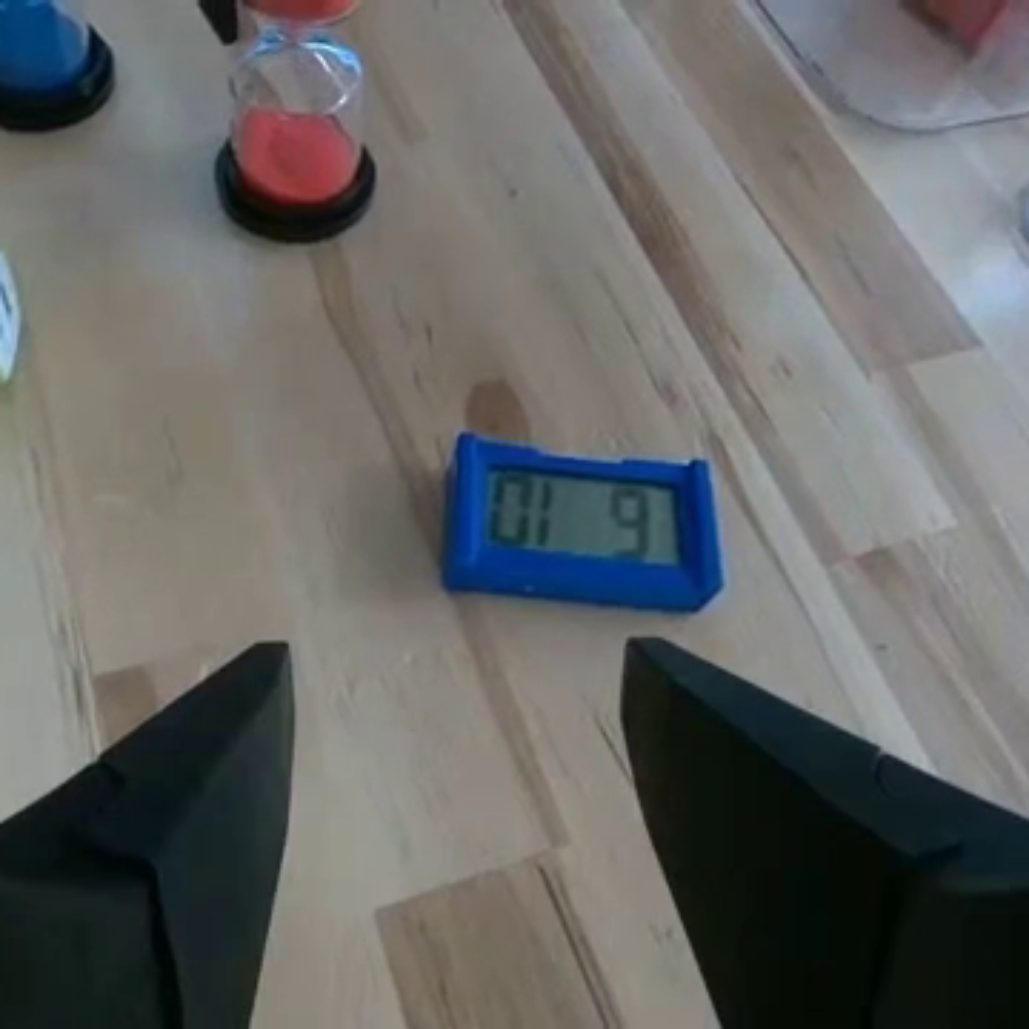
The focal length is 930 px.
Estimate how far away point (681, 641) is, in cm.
21.8
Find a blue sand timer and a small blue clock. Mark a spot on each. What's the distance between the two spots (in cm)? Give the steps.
Blue sand timer: pixel (35, 58), depth: about 26.2 cm
Small blue clock: pixel (581, 527), depth: about 21.6 cm
Difference across the image: about 19.8 cm
Depth difference = 26.2 - 21.6 = 4.6 cm
Total distance = sqrt(difference across the image^2 + depth difference^2) = sqrt(19.8^2 + 4.6^2) = 20.3 cm
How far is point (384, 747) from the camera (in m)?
0.200
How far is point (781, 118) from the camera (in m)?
0.310
